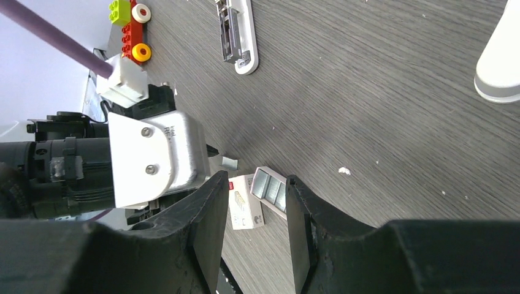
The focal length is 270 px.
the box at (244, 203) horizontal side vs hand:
left
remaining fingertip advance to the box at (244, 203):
0.047 meters
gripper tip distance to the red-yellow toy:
0.421 meters
